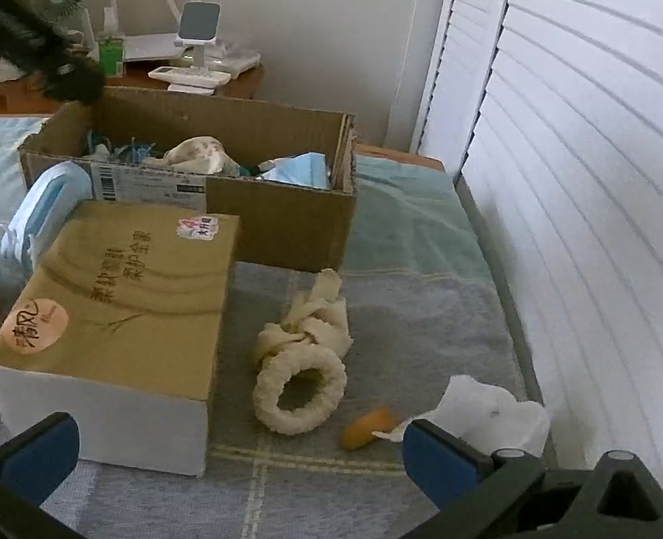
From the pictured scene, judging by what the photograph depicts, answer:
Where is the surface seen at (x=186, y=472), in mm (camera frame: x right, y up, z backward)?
(-62, -89, -203)

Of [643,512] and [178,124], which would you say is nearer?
[643,512]

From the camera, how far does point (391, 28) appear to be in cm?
92.4

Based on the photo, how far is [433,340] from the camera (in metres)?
0.296

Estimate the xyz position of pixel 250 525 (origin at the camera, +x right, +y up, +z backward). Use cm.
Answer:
(-3.2, -10.9, -19.5)

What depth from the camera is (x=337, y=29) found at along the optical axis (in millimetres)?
931

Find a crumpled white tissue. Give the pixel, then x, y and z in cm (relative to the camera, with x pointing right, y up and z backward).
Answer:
(491,416), at (7.9, -6.8, -22.9)

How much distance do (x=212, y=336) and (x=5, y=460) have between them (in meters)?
0.121

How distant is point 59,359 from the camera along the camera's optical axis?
0.171 metres

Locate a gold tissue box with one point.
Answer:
(125, 313)

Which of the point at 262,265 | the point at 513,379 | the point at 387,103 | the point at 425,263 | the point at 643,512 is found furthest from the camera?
the point at 387,103

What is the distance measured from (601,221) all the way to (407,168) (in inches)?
9.94

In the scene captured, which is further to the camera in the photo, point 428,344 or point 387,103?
point 387,103

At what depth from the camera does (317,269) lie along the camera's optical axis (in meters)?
0.337

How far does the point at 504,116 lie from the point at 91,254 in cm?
38.7

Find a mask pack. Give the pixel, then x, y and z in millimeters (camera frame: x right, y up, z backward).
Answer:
(51, 208), at (-149, 36, -242)

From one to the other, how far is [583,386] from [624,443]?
5.3 centimetres

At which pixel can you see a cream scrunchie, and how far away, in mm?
[269, 405], 228 mm

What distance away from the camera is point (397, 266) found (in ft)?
1.169

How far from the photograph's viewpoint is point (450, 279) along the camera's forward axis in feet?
1.168

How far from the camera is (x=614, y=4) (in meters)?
0.253
